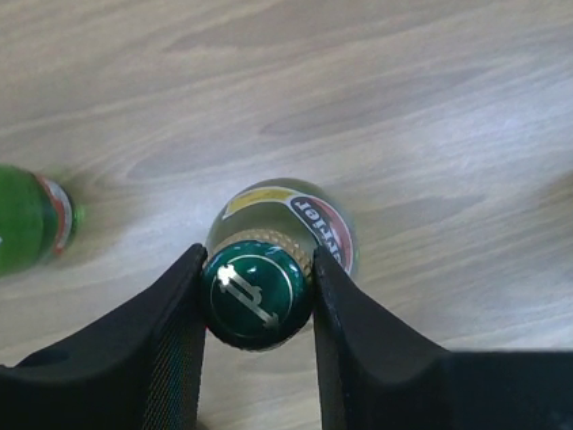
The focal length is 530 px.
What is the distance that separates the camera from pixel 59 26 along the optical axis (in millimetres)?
363

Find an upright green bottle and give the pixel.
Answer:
(299,215)

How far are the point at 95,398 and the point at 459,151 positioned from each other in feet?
1.118

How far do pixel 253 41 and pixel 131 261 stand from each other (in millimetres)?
170

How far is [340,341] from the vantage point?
81mm

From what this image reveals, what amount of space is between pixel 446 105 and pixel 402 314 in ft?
0.458

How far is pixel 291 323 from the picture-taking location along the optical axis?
0.091 m

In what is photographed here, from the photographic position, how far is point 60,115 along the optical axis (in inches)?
14.32

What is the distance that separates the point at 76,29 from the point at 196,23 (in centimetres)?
8.5

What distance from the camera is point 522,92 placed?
34.3cm

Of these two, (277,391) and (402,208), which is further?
(402,208)

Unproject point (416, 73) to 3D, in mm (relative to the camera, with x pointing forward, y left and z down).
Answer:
(347, -86, -93)

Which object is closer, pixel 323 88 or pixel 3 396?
pixel 3 396

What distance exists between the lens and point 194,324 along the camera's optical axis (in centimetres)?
9.1

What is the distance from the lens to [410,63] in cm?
34.8

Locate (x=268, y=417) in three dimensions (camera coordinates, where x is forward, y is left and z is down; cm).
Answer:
(3.2, 0.1, 1.2)

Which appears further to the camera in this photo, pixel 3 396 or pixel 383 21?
pixel 383 21

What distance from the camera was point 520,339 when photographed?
34.4cm
